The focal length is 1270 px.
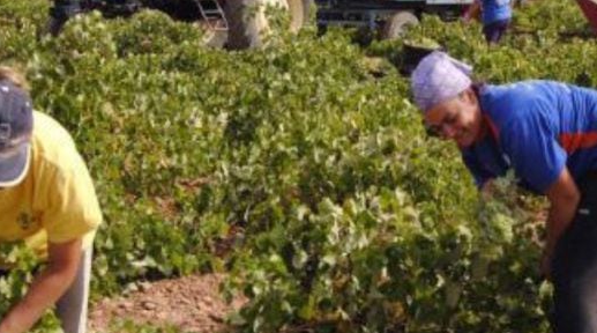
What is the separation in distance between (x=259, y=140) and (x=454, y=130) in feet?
13.8

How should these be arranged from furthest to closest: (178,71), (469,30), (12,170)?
(469,30) > (178,71) > (12,170)

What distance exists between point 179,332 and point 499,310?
129cm

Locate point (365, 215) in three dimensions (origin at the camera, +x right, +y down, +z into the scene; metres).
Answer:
(0.28, 0.20, 5.23)

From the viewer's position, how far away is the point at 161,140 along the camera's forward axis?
819 centimetres

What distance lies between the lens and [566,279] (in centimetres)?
465

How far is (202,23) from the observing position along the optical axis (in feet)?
52.8

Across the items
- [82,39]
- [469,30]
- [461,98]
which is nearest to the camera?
[461,98]

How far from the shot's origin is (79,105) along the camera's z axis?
25.5 ft

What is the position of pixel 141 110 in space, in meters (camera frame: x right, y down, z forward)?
(-1.01, -0.36, 8.29)

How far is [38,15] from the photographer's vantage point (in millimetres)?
23319

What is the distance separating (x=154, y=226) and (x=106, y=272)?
550 millimetres

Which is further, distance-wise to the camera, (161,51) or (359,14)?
(359,14)

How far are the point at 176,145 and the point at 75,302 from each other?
13.6ft

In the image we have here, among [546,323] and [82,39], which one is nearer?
[546,323]

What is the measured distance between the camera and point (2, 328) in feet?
11.7

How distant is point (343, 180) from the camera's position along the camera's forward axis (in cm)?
678

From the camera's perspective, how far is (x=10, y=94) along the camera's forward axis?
3441mm

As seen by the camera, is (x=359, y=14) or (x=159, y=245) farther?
(x=359, y=14)

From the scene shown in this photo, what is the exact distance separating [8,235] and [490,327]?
202 cm

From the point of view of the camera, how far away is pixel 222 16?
16246 mm

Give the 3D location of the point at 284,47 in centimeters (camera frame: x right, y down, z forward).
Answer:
(-13, -114, 1230)

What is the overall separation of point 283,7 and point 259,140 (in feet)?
23.9
